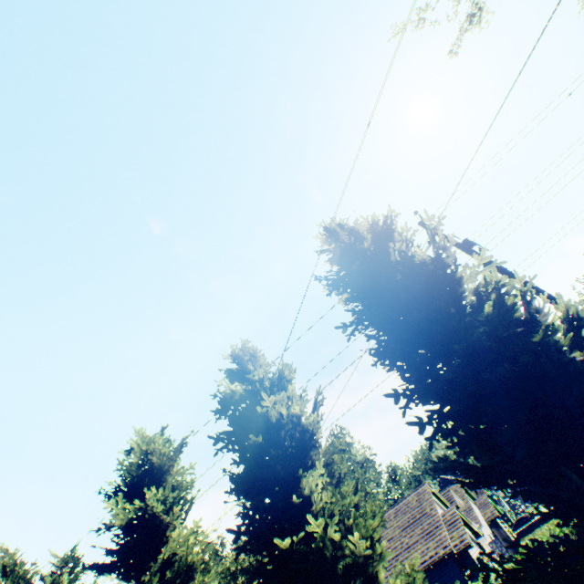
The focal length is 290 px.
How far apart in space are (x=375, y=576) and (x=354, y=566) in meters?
0.67

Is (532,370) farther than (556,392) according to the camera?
Yes

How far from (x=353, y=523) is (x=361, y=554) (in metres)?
0.80

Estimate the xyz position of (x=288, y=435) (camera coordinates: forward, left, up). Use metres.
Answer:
(7.75, 0.08, -3.82)

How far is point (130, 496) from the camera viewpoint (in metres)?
10.4

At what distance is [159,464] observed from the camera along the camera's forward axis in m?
10.5

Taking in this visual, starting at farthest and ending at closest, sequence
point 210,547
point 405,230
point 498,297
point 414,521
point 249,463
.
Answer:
point 414,521 → point 210,547 → point 405,230 → point 249,463 → point 498,297

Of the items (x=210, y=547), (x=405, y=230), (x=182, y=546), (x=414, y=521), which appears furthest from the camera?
(x=414, y=521)

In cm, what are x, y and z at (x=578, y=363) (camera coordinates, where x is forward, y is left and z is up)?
(439, -430, -108)

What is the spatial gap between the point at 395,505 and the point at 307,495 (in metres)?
26.6

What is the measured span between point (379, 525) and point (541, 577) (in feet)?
11.8

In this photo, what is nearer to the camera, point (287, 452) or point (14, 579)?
point (287, 452)

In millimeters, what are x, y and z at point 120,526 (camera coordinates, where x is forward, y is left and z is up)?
(8930, 5232, -7186)

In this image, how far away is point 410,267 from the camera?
21.7 feet

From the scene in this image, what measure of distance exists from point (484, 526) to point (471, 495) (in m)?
4.95

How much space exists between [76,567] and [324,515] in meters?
12.5

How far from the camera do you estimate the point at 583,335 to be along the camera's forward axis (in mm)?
5559

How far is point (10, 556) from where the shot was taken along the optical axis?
14.2 meters

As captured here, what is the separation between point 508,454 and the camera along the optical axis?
5.25 m

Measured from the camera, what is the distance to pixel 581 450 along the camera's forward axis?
15.0ft

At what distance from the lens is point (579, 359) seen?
487 cm

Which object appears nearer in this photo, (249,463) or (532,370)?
(532,370)

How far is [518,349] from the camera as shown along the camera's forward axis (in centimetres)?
492
